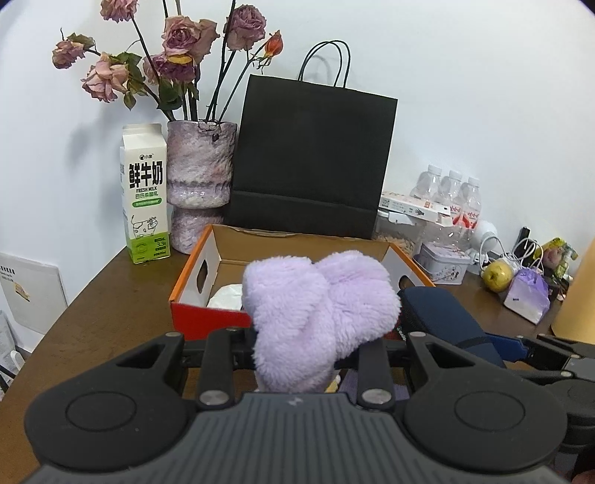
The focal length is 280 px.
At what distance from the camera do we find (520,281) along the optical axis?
418 millimetres

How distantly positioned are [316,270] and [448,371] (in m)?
0.060

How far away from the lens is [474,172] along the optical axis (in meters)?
0.558

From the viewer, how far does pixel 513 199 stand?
1.930 ft

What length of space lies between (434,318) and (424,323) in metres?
0.011

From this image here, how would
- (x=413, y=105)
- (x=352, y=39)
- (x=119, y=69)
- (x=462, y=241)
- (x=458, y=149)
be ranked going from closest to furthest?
(x=119, y=69) → (x=352, y=39) → (x=413, y=105) → (x=458, y=149) → (x=462, y=241)

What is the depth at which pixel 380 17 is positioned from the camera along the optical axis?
0.410 meters

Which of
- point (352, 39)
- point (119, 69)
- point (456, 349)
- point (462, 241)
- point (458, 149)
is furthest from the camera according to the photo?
point (462, 241)

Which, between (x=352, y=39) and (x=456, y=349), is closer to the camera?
(x=456, y=349)

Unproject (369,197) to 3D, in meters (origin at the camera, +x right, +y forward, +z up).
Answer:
(0.123, 0.454, 0.086)

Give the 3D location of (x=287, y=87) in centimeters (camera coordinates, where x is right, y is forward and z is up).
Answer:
(-1.5, 39.0, 25.6)

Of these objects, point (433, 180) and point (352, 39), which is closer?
point (352, 39)

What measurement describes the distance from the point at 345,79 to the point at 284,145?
20.4 centimetres

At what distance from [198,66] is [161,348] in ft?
1.226

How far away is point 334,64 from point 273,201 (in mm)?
307

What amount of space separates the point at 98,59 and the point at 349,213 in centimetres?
66.4

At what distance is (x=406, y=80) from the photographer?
0.472 m

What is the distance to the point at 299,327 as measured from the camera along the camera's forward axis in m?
0.085

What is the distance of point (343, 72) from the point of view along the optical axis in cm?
46.7

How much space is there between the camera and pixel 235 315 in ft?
0.813

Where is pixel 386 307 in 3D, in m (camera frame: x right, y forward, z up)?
(0.031, 0.091, -0.021)

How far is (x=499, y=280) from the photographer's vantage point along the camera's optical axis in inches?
18.63

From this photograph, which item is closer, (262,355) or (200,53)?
(262,355)
